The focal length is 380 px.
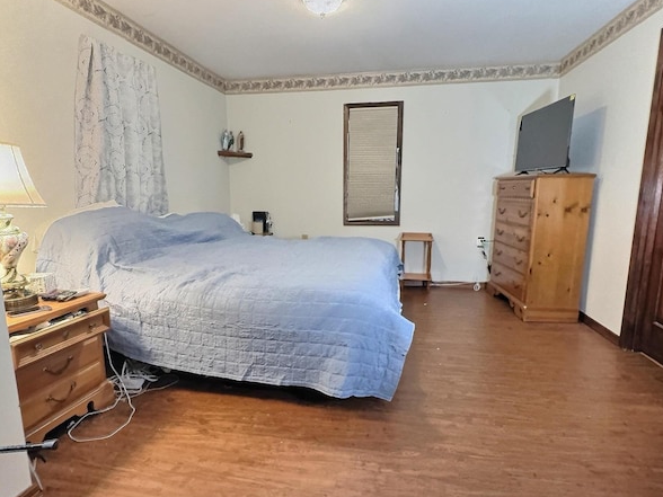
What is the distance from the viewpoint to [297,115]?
14.4 feet

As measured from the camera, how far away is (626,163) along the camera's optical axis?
2.74m

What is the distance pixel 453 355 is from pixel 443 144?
2.56 meters

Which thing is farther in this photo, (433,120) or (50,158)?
(433,120)

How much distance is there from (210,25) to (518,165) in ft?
9.91

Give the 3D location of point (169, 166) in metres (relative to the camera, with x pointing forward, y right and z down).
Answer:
(3.40, -1.47, -0.74)

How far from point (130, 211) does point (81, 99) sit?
0.76 meters

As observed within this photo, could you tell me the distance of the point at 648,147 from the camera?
2.50 m

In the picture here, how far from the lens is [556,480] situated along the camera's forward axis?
55.2 inches

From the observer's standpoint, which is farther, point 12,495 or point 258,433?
point 258,433

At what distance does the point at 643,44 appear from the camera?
2.62m

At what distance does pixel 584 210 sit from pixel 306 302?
2.57 m

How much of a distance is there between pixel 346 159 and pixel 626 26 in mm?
2582

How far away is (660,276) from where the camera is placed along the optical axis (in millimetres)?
2459

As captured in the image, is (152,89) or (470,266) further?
(470,266)

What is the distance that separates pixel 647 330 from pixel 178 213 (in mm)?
3740

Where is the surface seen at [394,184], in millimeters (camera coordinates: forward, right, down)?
(4355, 715, -736)

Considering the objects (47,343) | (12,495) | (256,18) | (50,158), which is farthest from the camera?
(256,18)

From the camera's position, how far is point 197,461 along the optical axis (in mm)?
1474

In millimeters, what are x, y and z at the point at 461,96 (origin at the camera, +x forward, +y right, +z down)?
(4108, 1396, -1634)

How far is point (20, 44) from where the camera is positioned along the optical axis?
2028 mm

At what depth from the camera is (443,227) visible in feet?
14.2

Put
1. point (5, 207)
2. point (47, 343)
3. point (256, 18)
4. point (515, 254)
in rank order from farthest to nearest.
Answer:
point (515, 254)
point (256, 18)
point (5, 207)
point (47, 343)
